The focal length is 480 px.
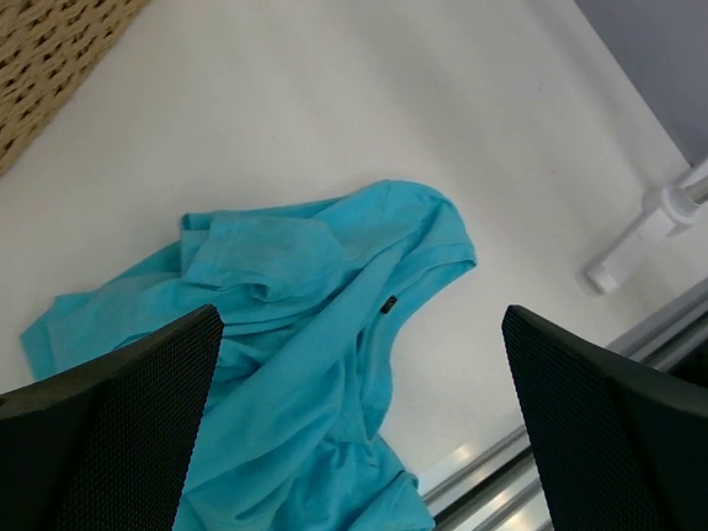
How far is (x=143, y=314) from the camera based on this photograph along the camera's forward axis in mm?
276

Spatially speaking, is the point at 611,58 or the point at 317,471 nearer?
the point at 317,471

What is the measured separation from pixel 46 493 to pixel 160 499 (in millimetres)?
43

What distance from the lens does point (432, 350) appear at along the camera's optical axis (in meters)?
0.402

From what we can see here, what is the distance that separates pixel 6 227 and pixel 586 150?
57.7 cm

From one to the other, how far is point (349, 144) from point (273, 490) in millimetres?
302

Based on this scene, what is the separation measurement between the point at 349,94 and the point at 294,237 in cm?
20.9

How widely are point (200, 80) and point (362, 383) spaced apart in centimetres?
29.9

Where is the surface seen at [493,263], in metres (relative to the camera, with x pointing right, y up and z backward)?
(0.133, 0.002, -0.455)

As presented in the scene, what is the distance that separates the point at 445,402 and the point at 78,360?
0.865 feet

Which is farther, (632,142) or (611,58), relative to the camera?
(611,58)

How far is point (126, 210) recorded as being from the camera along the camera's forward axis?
36.4 cm

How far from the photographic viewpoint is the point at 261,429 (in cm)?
27.4

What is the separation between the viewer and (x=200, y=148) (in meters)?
0.402

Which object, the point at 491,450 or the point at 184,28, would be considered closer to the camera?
the point at 491,450

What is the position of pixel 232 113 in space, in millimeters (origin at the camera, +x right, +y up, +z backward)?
(-107, 134, -424)

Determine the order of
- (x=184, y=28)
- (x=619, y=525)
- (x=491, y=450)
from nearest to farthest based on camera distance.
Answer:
(x=619, y=525) < (x=491, y=450) < (x=184, y=28)

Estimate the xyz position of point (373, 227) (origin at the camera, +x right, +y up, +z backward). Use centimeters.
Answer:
(1.7, 3.2, -40.5)

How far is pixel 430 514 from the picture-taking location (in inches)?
13.04

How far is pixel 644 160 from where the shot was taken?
0.592 meters

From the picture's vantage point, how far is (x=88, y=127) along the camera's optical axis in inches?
14.89

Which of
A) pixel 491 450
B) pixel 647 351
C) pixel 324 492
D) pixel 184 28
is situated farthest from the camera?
pixel 647 351

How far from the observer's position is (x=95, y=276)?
0.340 meters
